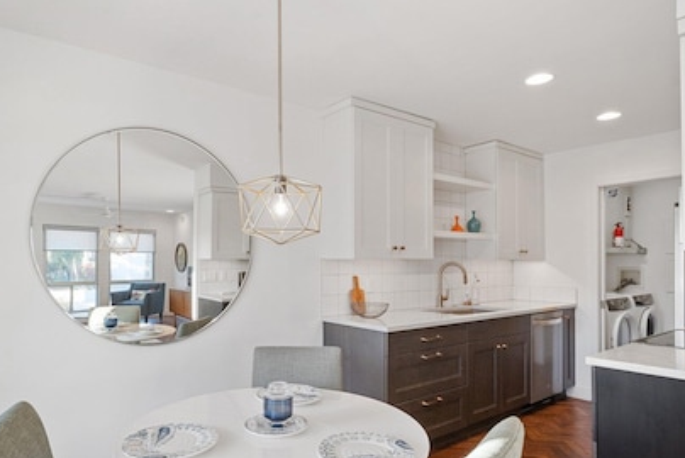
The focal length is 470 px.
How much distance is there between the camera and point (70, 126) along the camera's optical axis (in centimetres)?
233

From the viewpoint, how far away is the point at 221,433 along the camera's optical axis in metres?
1.48

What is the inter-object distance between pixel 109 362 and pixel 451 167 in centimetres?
320

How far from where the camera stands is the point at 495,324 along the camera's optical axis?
3.59 m

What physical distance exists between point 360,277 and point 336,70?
4.96ft

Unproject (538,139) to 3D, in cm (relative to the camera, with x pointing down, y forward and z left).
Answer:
(-74, 421, -167)

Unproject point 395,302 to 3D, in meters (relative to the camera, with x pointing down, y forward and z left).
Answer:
(0.61, 3.79, -0.43)

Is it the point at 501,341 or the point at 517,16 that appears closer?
the point at 517,16

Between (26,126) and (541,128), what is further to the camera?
(541,128)

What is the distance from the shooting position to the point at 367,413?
5.59 ft

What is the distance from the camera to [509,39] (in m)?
2.38

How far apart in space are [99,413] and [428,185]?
2610mm

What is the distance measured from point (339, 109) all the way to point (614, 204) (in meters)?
3.72

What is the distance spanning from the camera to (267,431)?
4.81 feet

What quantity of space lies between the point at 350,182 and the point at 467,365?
61.0 inches

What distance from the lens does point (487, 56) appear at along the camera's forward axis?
8.41ft

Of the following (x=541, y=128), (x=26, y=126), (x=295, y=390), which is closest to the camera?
(x=295, y=390)

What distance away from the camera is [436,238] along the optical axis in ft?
13.4

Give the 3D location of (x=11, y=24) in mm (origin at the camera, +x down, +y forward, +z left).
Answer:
(-907, 2161, 1492)

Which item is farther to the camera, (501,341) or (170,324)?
(501,341)

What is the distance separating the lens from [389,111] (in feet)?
10.9

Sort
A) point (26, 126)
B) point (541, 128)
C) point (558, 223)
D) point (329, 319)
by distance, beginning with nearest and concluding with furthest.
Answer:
point (26, 126)
point (329, 319)
point (541, 128)
point (558, 223)

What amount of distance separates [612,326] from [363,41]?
364cm
